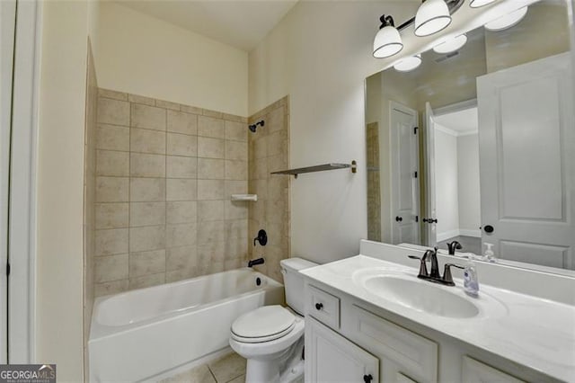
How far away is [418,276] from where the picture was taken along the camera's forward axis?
1027 millimetres

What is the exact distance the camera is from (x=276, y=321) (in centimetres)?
144

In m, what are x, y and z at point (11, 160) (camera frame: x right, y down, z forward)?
(-1.08, -0.12, 0.90)

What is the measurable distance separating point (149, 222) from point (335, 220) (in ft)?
5.40

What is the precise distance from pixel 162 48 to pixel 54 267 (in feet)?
6.68

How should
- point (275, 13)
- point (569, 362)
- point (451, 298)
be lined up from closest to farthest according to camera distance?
1. point (569, 362)
2. point (451, 298)
3. point (275, 13)

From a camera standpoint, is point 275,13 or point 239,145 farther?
point 239,145

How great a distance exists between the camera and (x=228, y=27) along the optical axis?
2.23m

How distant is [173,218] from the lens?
219cm

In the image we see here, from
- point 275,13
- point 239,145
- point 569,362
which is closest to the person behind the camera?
point 569,362

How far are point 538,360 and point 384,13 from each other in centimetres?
159

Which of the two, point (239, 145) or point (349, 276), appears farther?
point (239, 145)

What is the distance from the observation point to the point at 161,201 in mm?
2137

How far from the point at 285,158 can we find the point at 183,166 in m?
1.01

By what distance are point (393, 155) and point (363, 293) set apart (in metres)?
0.83

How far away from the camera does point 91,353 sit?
131 centimetres

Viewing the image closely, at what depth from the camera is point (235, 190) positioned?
257 cm

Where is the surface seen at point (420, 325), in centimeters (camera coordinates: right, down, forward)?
(38, 38, 66)

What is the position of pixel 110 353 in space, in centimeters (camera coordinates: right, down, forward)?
(-106, 96, 137)

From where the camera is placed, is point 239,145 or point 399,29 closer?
point 399,29

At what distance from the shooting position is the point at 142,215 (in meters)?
2.05

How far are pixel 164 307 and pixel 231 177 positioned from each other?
137 centimetres

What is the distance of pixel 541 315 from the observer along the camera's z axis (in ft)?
2.27
